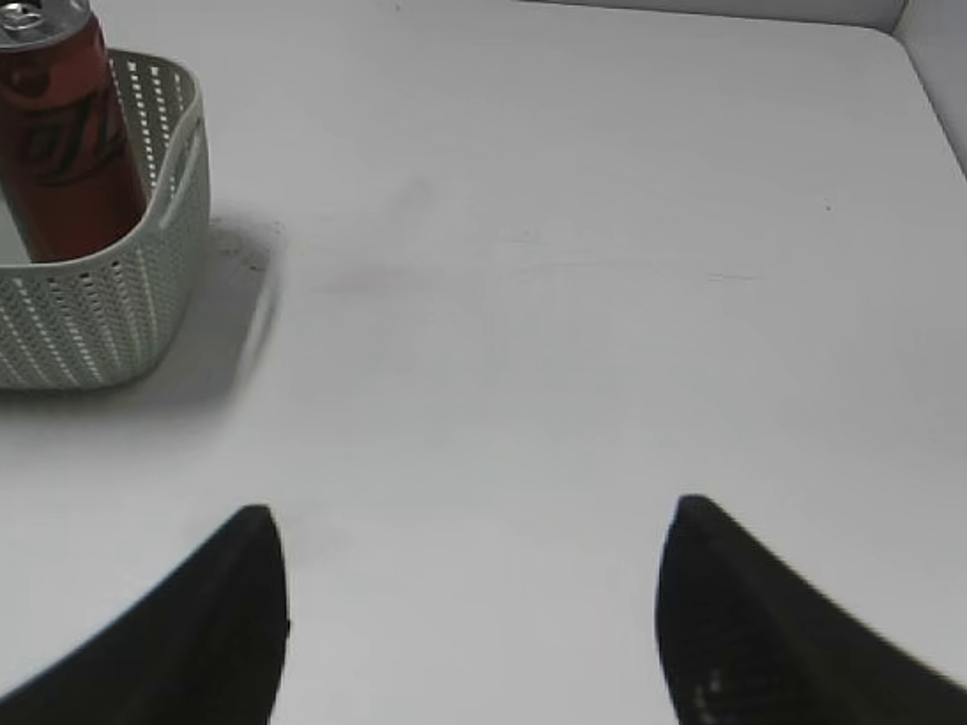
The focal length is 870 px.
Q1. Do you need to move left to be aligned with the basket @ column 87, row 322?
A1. yes

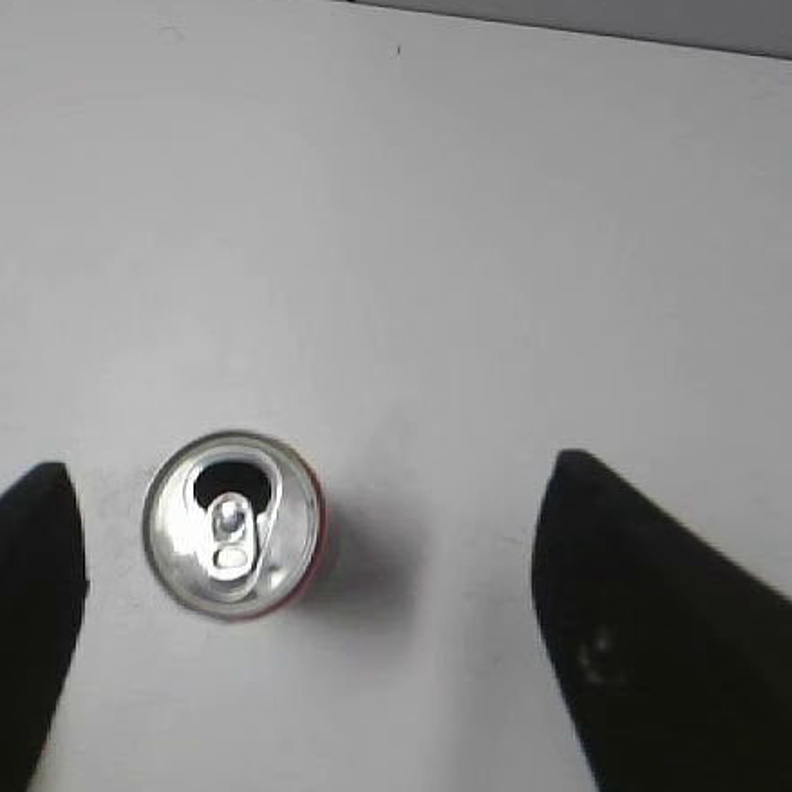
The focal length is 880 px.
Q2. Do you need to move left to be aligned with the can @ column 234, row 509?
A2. yes

